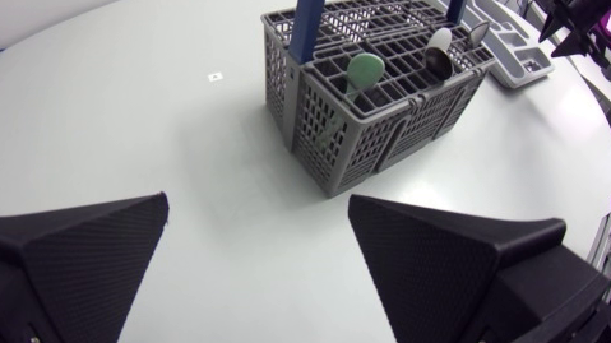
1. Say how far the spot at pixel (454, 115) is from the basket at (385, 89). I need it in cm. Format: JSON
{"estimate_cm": 15.4}
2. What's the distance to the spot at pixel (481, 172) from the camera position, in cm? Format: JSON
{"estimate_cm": 32.1}
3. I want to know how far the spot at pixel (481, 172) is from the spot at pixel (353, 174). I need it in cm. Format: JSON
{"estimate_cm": 19.2}
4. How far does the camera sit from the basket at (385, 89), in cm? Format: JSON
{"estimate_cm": 20.2}
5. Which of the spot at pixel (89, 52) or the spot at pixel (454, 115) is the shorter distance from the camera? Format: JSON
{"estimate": "spot at pixel (454, 115)"}
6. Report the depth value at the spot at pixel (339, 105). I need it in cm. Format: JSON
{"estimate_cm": 18.4}
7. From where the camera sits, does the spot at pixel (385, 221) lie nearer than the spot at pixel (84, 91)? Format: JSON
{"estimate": true}
